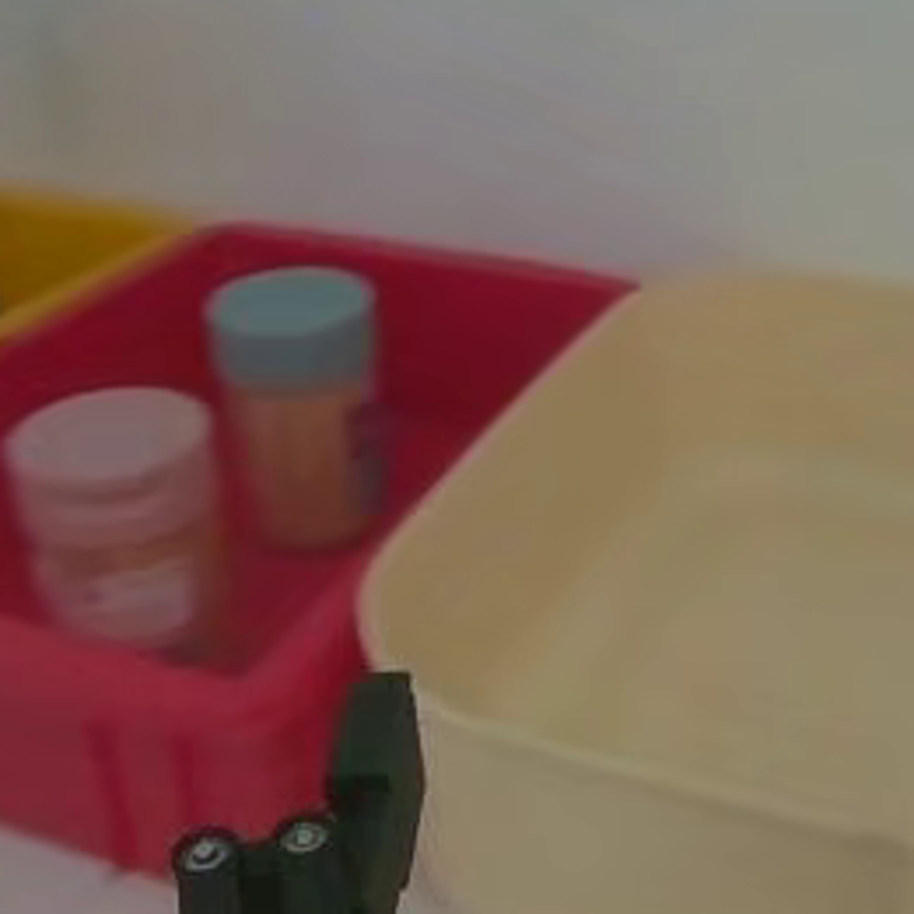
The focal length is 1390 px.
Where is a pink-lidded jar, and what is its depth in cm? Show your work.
Position in the image: (106, 471)
Edges: (24, 534), (216, 518)
Apparent size = sqrt((216 - 24)**2 + (534 - 518)**2) = 193 px
Actual size ~ 4.6 cm
Distance = focal length * actual size / apparent size = 1390 * 4.6 / 193 = 33.1 cm
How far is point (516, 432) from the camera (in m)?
0.378
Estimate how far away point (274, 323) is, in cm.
41.4
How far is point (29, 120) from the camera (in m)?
0.558
